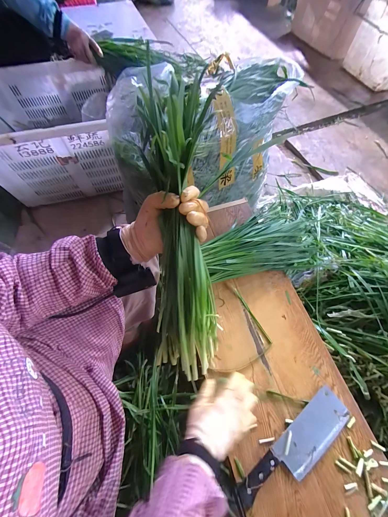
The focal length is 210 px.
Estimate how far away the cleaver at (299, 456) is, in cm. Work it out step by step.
Edges: (339, 399), (244, 511)
True span ~ 29.1 cm
Span in the image = sqrt((339 - 244)**2 + (511 - 399)**2) = 147 px
Depth = focal length * true span / span in the image = 210 * 29.1 / 147 = 41.6 cm
